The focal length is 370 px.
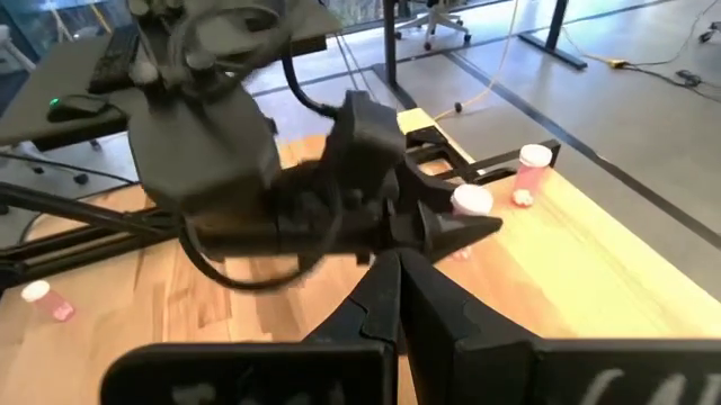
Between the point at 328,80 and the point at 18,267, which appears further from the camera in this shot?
the point at 328,80

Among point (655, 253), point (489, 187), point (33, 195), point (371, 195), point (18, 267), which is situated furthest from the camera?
point (18, 267)

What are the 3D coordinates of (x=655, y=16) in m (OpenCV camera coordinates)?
(2.519, -1.637, 3.178)

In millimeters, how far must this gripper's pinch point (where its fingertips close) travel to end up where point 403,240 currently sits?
120

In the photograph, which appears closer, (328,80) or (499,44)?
(328,80)

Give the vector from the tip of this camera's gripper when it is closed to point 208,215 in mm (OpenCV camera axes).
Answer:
(-93, -12, 81)

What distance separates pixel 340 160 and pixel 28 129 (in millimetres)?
842

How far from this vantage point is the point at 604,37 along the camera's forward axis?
2.957 m

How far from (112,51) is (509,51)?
2835mm

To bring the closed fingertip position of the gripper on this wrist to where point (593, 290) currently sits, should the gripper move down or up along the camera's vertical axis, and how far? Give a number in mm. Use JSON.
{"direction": "down", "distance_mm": 53}

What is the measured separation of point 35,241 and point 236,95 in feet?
1.964

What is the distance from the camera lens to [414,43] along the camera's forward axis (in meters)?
3.170

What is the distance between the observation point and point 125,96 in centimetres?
80.5

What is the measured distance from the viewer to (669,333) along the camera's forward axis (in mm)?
266

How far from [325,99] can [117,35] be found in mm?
1637

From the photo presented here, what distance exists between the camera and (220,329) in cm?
45.5

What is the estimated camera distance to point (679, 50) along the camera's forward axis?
2.723 m

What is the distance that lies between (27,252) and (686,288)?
31.85 inches

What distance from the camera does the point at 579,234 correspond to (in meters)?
0.337

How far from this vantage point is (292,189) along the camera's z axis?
0.216 meters

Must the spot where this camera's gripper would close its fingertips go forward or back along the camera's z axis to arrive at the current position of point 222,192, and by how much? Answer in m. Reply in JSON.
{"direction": "forward", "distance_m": 0.070}

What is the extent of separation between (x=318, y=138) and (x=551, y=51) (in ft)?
9.200

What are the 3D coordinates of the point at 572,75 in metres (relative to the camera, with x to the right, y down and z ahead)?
(1.455, -0.901, 2.576)

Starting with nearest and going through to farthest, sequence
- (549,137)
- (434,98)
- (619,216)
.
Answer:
(619,216), (549,137), (434,98)

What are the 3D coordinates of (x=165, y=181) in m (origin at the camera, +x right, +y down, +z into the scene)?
(-0.097, -0.010, 0.174)

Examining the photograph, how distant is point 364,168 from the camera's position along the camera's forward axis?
0.209m

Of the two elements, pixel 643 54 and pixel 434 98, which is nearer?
pixel 434 98
